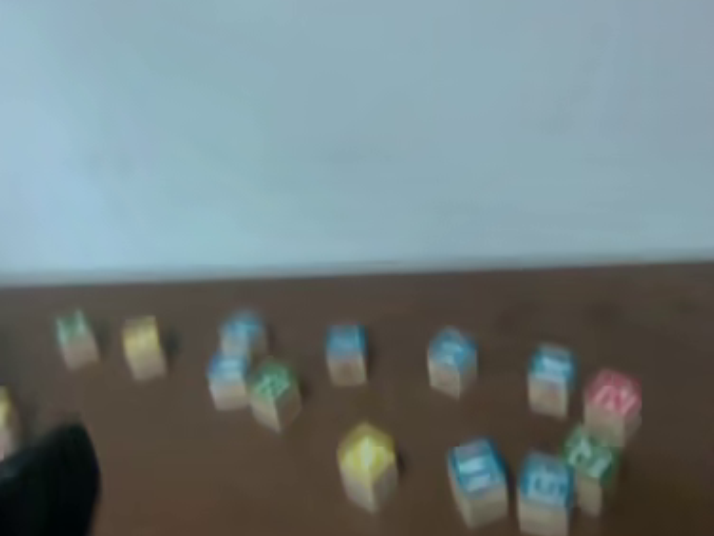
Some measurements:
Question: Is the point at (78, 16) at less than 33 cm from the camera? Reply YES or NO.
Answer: NO

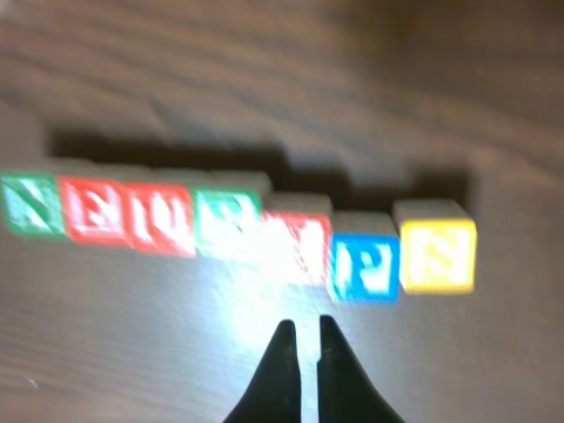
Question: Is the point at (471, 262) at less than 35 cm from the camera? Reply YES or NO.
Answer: YES

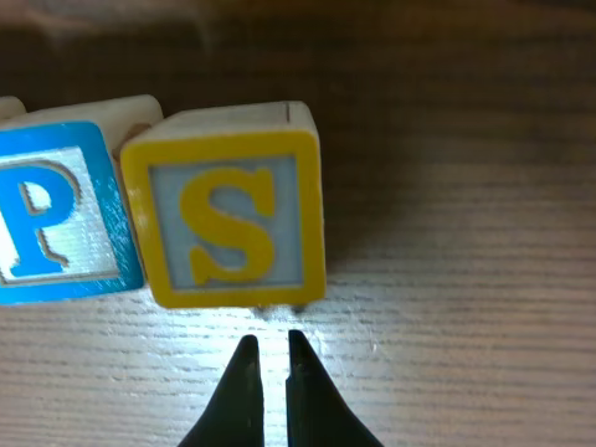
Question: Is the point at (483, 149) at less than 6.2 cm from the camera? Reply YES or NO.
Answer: NO

